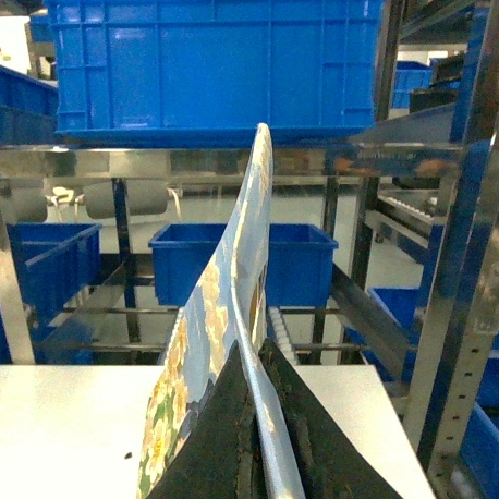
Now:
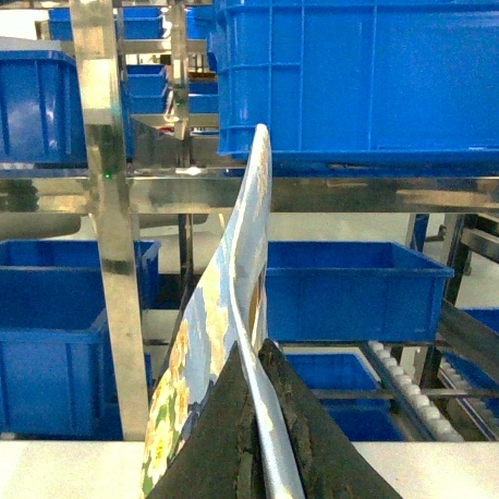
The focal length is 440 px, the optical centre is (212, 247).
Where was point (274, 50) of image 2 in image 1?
[85, 55]
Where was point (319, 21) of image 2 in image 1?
[118, 33]
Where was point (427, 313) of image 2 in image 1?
[320, 282]
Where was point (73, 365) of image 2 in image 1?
out of view
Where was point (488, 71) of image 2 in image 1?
[245, 69]
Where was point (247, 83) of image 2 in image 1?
[70, 79]
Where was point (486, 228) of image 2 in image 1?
[383, 209]
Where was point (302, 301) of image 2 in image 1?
hidden
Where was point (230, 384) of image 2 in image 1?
on the gripper
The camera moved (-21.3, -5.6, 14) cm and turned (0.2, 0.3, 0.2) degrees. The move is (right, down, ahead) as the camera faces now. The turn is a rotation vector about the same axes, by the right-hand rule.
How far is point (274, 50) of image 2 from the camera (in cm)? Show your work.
Match in image 1: (85, 55)
Lens distortion: small
Without the rotation = (85, 55) rotated by (-0.2, -0.3, -0.2) degrees = (82, 57)
Disparity in x = 82 - 274 = -192 px
Pixels from centre = 82 - 212 = -130 px
Depth = (focal length * move right - pixels from centre * move ahead) / disparity = (440 * (-21.3) - (-130) * 14) / (-192) = (-9372 - (-1820)) / (-192) = -7552 / (-192) = 39.3 cm
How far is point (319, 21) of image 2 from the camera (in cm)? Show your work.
Match in image 1: (118, 33)
Lens distortion: small
Without the rotation = (118, 33) rotated by (-0.2, -0.3, -0.2) degrees = (115, 35)
Disparity in x = 115 - 319 = -204 px
Pixels from centre = 115 - 212 = -97 px
Depth = (focal length * move right - pixels from centre * move ahead) / disparity = (440 * (-21.3) - (-97) * 14) / (-204) = (-9372 - (-1358)) / (-204) = -8014 / (-204) = 39.3 cm
